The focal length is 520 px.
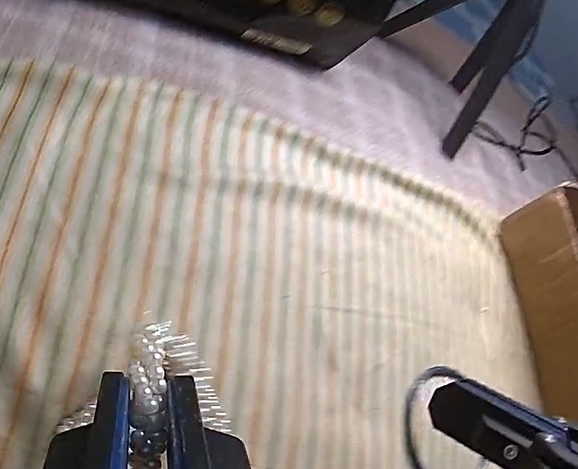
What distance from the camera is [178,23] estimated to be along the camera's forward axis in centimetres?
28.6

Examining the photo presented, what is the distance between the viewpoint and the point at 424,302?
28.4 cm

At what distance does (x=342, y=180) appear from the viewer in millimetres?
292

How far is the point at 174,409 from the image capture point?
0.103 m

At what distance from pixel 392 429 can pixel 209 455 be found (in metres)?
0.165

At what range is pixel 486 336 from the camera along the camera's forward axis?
1.016 ft

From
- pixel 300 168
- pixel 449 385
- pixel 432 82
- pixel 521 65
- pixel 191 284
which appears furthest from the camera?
pixel 521 65

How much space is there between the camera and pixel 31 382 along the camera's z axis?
5.92 inches

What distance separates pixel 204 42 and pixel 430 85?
23.2 centimetres

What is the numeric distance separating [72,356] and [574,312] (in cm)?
29.7

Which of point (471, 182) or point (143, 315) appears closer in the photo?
point (143, 315)

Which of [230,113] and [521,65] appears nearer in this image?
[230,113]

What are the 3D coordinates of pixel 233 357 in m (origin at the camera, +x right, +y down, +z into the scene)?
(-0.021, 0.049, 0.202)

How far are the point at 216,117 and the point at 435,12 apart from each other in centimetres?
24.8

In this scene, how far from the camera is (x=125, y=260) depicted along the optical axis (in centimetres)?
19.2

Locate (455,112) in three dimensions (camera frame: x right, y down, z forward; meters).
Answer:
(0.155, -0.108, 0.445)

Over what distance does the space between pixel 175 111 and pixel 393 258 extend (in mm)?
139

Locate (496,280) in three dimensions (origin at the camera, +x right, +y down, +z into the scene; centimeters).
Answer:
(14.7, 2.9, 34.1)

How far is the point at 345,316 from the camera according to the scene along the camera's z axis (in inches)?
9.70

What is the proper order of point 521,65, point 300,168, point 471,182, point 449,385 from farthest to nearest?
point 521,65 → point 471,182 → point 300,168 → point 449,385

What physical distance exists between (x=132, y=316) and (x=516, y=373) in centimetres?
25.5

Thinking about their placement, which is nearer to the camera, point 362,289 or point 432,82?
point 362,289

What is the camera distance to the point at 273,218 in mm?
246
